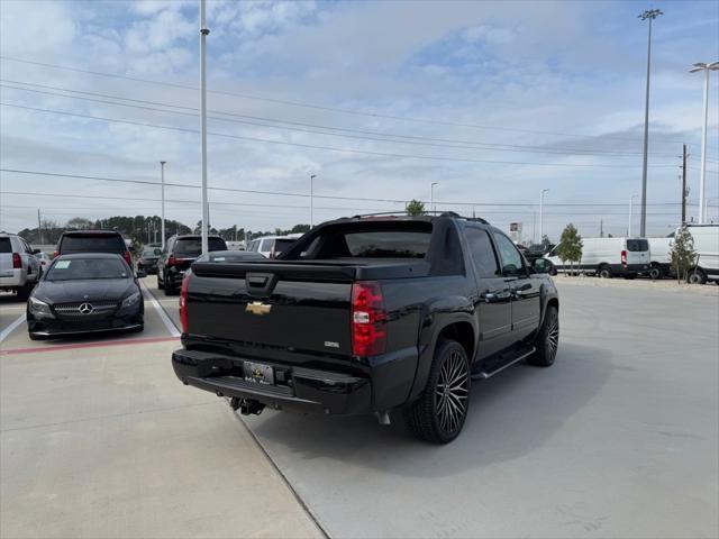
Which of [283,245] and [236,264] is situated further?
[283,245]

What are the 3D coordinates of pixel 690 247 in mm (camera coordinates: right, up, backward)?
(12683, 840, -20031)

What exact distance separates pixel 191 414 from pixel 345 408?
2.17 metres

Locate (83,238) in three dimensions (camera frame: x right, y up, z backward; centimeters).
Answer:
(-766, 86, -1452)

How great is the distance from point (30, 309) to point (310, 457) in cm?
633

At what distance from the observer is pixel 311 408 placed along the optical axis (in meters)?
3.45

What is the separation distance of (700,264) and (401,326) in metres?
21.9

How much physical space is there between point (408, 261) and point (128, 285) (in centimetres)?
608

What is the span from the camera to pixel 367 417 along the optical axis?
15.8ft

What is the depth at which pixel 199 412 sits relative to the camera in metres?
4.92

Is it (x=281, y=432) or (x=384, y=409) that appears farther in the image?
(x=281, y=432)

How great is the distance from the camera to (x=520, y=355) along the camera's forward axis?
19.4 ft

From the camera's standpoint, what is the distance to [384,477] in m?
3.59

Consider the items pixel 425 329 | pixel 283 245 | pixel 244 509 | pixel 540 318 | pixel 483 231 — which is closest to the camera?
pixel 244 509

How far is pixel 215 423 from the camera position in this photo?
15.1 ft

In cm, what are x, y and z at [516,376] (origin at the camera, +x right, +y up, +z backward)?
(190, -130, -633)

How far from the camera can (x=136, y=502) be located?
3.24 meters

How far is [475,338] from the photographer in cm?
458

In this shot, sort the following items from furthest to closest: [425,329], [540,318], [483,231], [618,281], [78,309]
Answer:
1. [618,281]
2. [78,309]
3. [540,318]
4. [483,231]
5. [425,329]

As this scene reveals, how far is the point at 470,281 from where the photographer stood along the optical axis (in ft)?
15.1

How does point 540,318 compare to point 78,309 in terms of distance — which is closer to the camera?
point 540,318

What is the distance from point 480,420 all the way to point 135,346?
5524mm

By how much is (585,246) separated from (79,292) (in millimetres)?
25712
